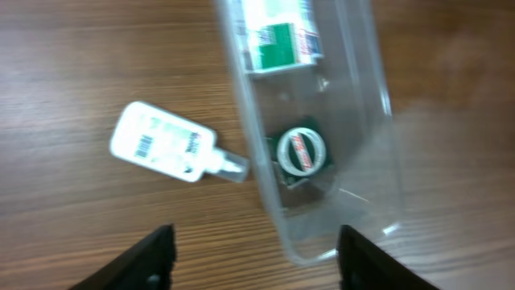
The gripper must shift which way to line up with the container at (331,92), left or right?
right
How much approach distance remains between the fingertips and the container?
Roughly 266 mm.
